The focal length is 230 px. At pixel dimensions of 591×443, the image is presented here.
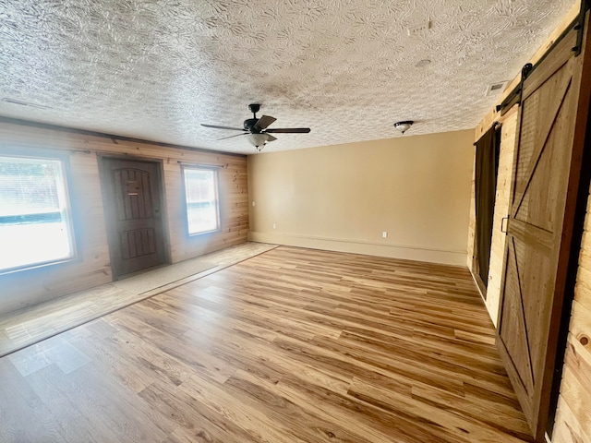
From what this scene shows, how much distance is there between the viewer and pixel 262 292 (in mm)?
3512

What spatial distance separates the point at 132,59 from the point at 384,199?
459cm

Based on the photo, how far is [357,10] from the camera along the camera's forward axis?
1315 millimetres

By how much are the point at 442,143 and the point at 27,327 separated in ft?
21.8

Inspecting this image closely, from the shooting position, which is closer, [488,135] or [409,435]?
[409,435]

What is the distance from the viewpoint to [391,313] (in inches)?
111

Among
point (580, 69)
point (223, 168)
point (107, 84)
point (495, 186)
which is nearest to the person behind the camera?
point (580, 69)

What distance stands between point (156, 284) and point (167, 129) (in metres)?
2.53

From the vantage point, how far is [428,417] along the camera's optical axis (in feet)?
5.05

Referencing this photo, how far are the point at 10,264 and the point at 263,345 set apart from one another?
142 inches

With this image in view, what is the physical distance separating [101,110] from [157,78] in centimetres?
134

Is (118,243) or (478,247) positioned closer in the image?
(478,247)

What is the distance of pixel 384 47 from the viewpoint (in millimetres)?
1668

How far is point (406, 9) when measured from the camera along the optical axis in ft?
4.33

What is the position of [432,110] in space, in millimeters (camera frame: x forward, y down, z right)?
(3086, -1464, 1804)

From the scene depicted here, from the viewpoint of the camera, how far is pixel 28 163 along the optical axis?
127 inches

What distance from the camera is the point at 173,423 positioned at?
154 centimetres

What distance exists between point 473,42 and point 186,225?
534 cm

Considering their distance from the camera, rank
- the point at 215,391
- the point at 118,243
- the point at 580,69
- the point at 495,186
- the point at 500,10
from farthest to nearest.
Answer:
the point at 118,243 → the point at 495,186 → the point at 215,391 → the point at 500,10 → the point at 580,69

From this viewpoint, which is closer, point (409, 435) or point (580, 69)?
point (580, 69)

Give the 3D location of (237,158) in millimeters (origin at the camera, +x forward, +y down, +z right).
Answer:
(6457, -1741, -1589)

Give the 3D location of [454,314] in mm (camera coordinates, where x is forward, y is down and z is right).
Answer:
(2787, 1103, 1893)

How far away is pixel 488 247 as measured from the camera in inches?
115
